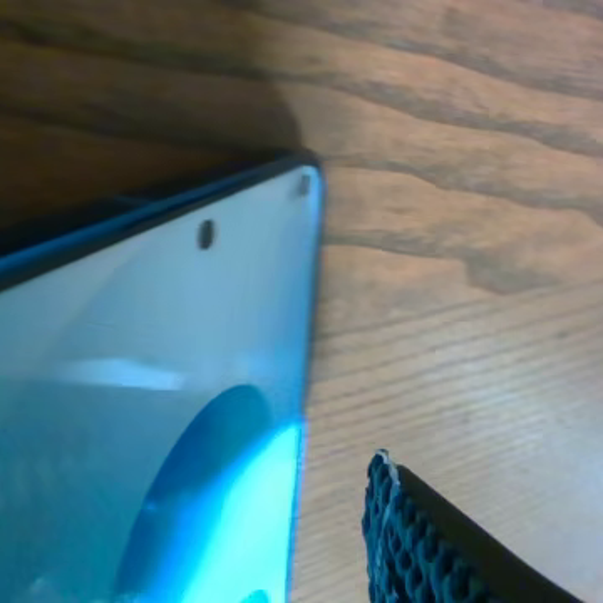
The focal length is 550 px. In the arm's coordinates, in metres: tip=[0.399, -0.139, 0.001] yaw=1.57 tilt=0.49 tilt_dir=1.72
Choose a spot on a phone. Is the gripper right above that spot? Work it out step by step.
Phone: pixel (62, 367)
Going straight down, the gripper lands at: (211, 483)
Error right in the picture ≈ -0.024 m
Error up in the picture ≈ 0.031 m
Picture right, in the arm's axes = (cos(yaw), sin(yaw)) = (cos(1.57), sin(1.57)) = (0.001, 1.000)
Picture up, in the arm's axes = (-sin(yaw), cos(yaw)) = (-1.000, 0.001)
Move = error right × picture right + error up × picture up = -0.024 × (0.001, 1.000) + 0.031 × (-1.000, 0.001) = (-0.031, -0.024) m
Goal = tip + move = (0.399, -0.139) + (-0.031, -0.024) = (0.368, -0.163) m
Length of the move = √((-0.031)² + (-0.024)²) = 0.039 m
Lined up (within 0.02 m)? 0.039 ≥ 0.02, so no
